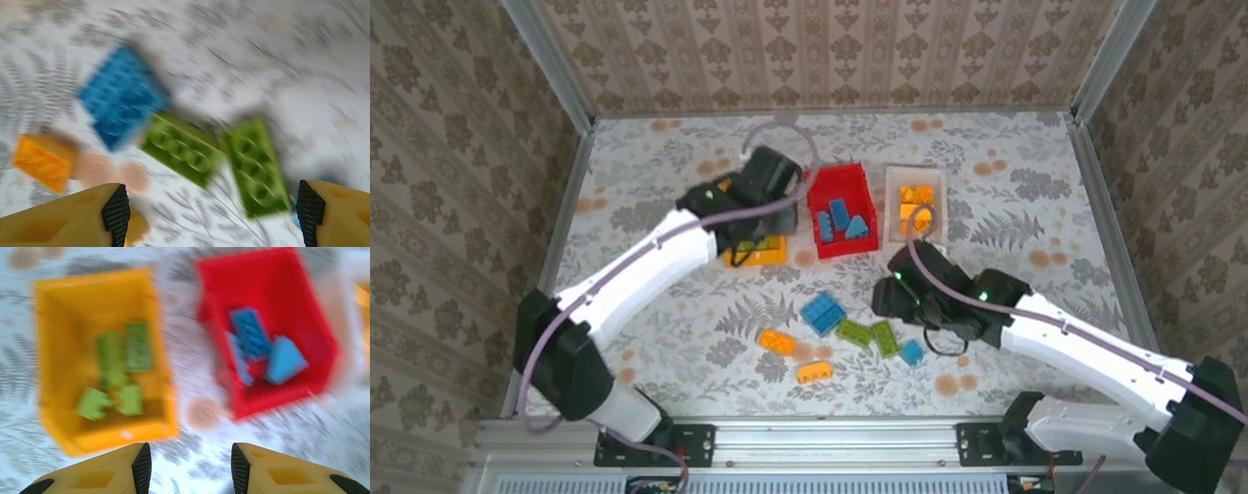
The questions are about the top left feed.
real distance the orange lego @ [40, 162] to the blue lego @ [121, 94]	11cm
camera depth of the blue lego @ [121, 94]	24cm
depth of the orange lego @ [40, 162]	27cm
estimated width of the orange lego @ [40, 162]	4cm
